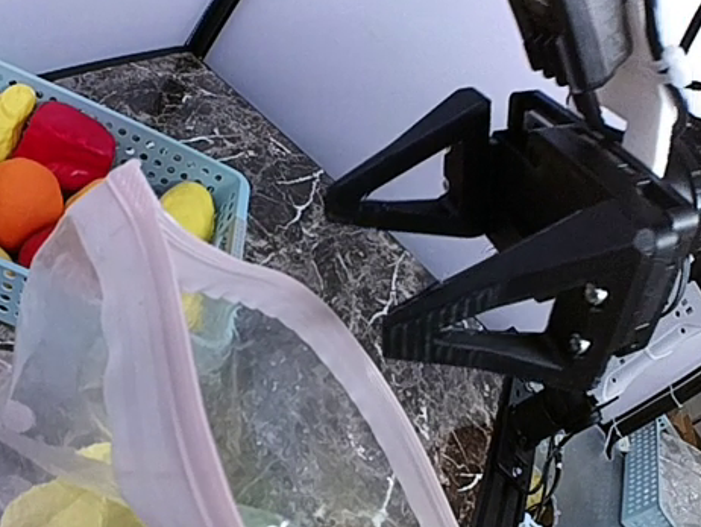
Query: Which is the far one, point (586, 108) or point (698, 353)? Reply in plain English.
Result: Point (698, 353) is the farther one.
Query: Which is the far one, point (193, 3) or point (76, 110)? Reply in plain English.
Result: Point (193, 3) is the farther one.
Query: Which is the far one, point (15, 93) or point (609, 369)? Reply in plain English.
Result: Point (609, 369) is the farther one.
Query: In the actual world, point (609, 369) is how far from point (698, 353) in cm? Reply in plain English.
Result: Straight line: 36.9 centimeters.
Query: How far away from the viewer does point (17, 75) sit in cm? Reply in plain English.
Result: That's 38.3 centimeters.
